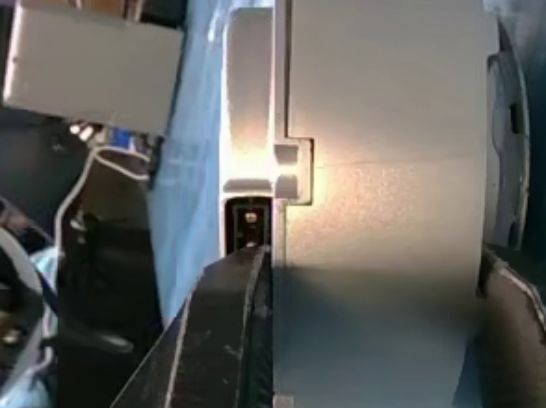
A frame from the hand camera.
What depth would a depth sensor at the camera report for the spot at pixel (229,371)?
Looks like 69 mm.
Tell me the distance between the camera and the spot at pixel (275,84).
88 mm from the camera.
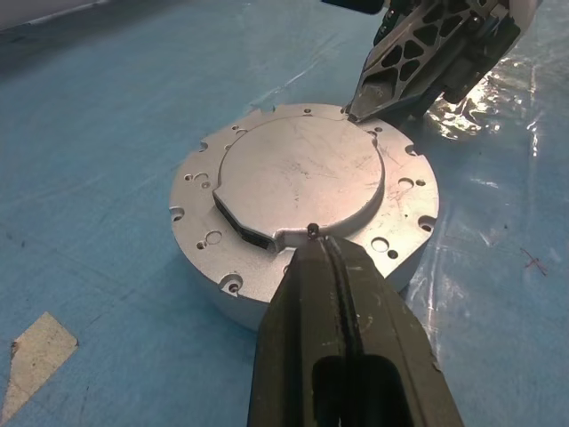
What depth would a depth sensor at the camera report for the spot at pixel (104,45)?
Looks like 390 mm.
Tell me the distance between the camera and the spot at pixel (127,132).
240 mm from the camera.
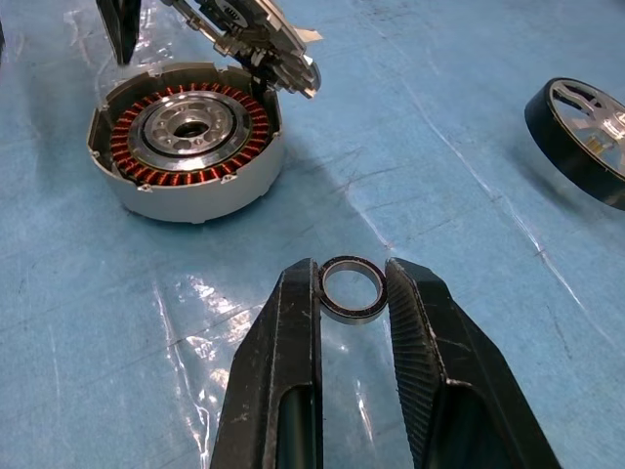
What depth would a depth sensor at the camera report for the spot at pixel (313,304)?
Looks like 80 mm.
Tell me the distance between the camera and the spot at pixel (113,320).
158 mm from the camera.
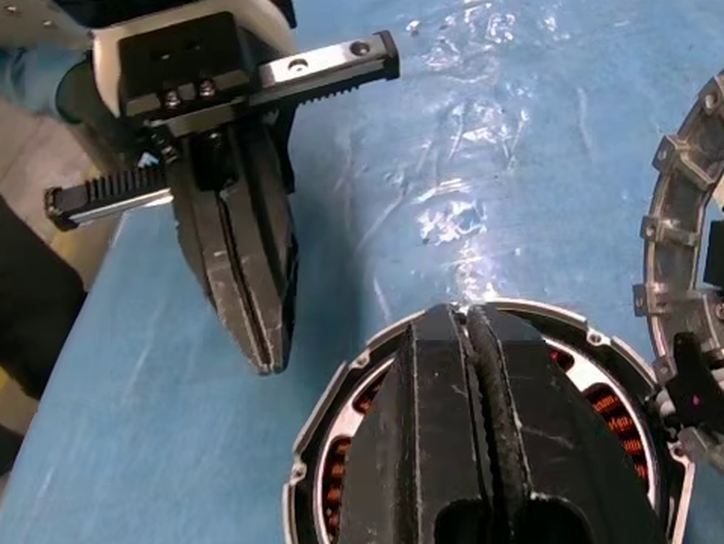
What depth would a depth sensor at the camera report for the spot at pixel (451,219)?
Looks like 239 mm.
Tell me the distance between the camera and the spot at pixel (534,27).
316 mm from the camera.
